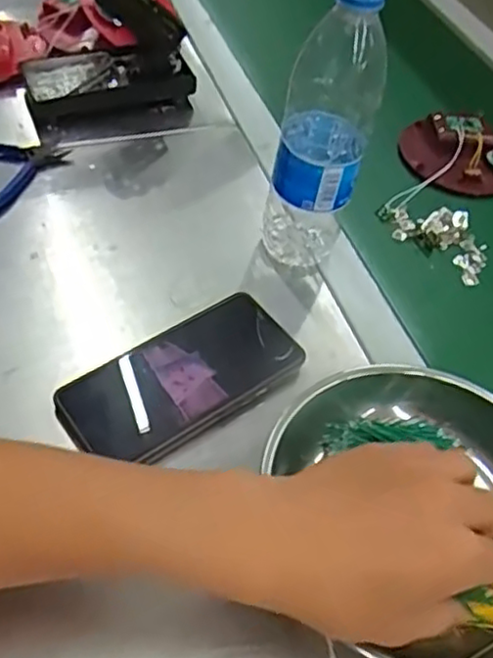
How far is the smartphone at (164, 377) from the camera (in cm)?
45.8
